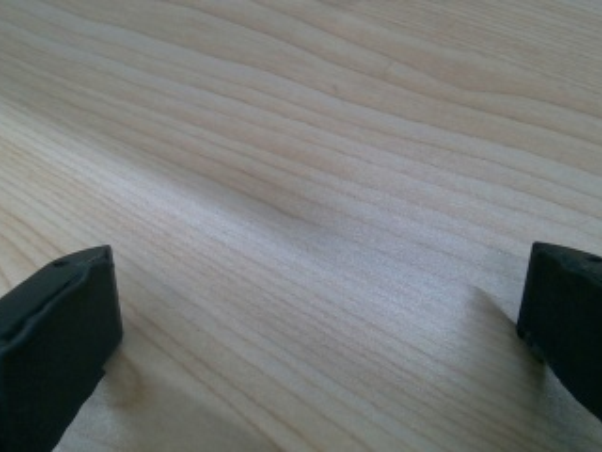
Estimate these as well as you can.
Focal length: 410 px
> What is the distance between the camera and the spot at column 166, row 328? Answer in a sentence.
It's roughly 10.3 centimeters from the lens.
> Depth of the spot at column 251, row 64 minus depth of the spot at column 523, row 338? Answer in a sentence.
My estimate is 5.1 centimeters.
> Where along the depth axis is the spot at column 601, row 19, counting from the camera? Tell me briefly.
Roughly 16.2 centimeters from the viewpoint.
> The spot at column 232, row 247 — depth? Answer in a sentence.
That's 11.5 centimeters.
> Work out how far the spot at column 254, row 387 is from the camera's viewpoint. Answer in a sentence.
It's 9.8 centimeters away.
> Please tell me the depth of the spot at column 365, row 319 as seen from the camera. Tell me briefly.
Roughly 10.6 centimeters.
